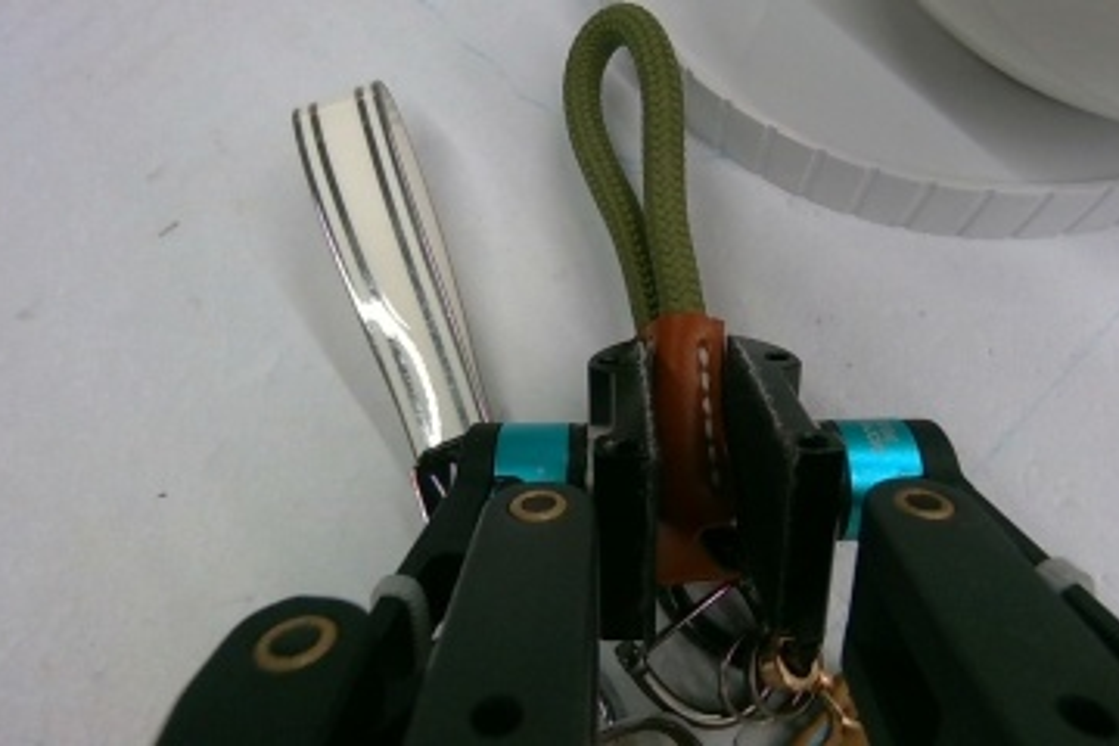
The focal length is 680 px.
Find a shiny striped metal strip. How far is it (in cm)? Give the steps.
Location: (380, 262)
Edge pixels: (345, 285), (443, 252)
Size in the image = √((443 - 345)² + (285 - 252)²) = 103 px
True size ≈ 1.8 cm
Distance = focal length · true size / size in the image = 680 · 1.8 / 103 = 11.9 cm
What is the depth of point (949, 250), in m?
0.131
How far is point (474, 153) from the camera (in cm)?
14.3
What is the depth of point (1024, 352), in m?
0.124
